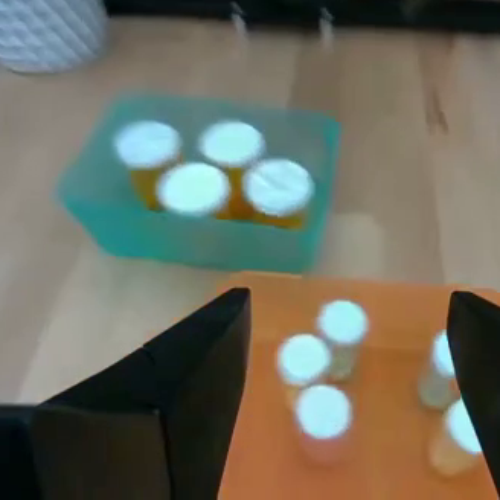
Input: I'm the arm. In my wrist camera, how far is the small bottle @ (x=340, y=322) above or below where I'm pointing, in millimeters?
Output: 87 millimetres down
Input: Say the depth of the small bottle @ (x=340, y=322). In millimeters, please.
Output: 276 millimetres
